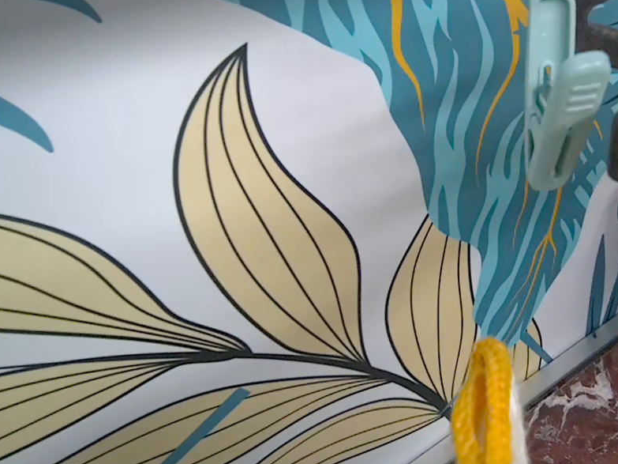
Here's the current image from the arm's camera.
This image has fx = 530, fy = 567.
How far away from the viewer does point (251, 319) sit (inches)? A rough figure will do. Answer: 14 inches
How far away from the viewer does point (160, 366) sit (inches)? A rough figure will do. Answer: 14 inches
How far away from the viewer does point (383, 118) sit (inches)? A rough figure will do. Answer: 13 inches
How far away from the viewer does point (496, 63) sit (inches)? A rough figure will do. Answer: 13 inches
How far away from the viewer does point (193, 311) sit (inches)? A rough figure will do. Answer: 13 inches
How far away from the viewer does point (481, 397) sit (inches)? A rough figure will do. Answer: 4 inches
